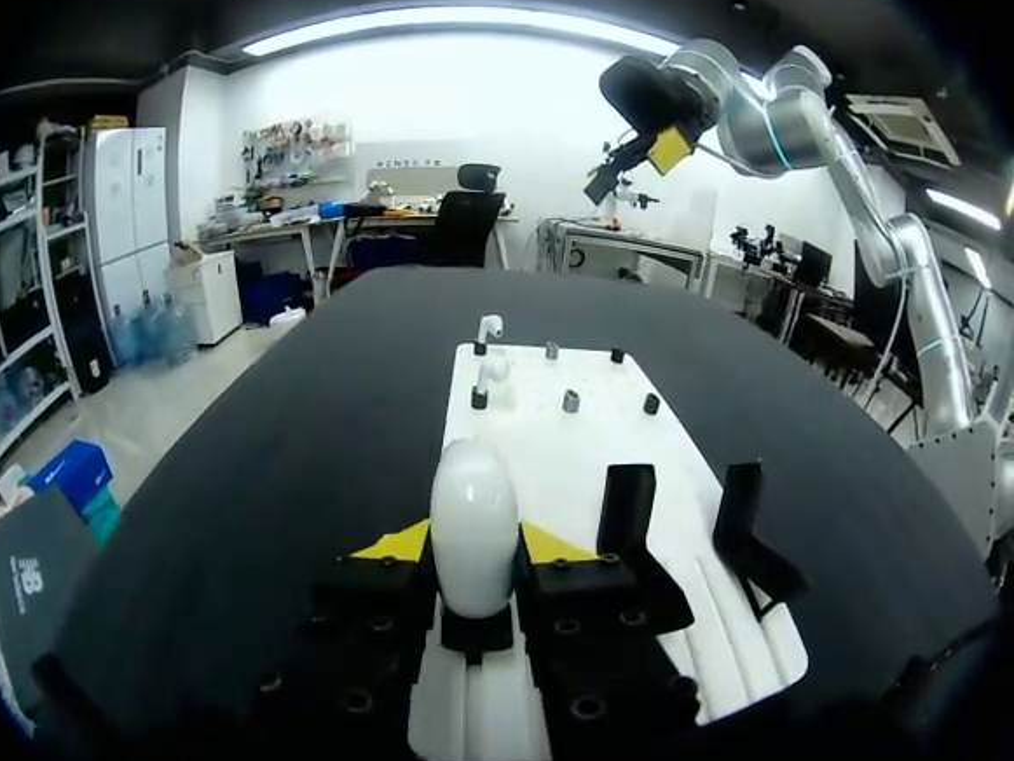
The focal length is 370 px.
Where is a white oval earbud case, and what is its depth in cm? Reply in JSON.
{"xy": [473, 512], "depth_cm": 9.2}
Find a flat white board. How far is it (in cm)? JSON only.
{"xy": [596, 444], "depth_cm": 20.7}
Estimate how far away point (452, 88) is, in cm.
226.8
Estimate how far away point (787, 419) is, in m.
0.25
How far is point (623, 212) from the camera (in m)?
2.70
